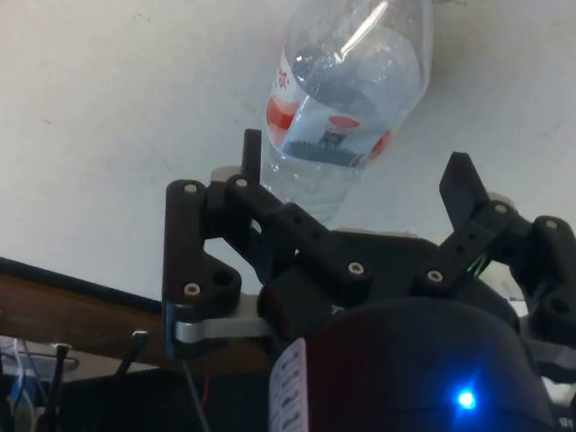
measured depth of point x=383, y=97:
0.24 m
camera depth of point x=85, y=27:
0.28 m
point x=271, y=106 range from camera:
0.27 m
point x=356, y=18 observed depth:
0.22 m
camera distance difference point x=423, y=199 vs point x=194, y=125:
0.08 m
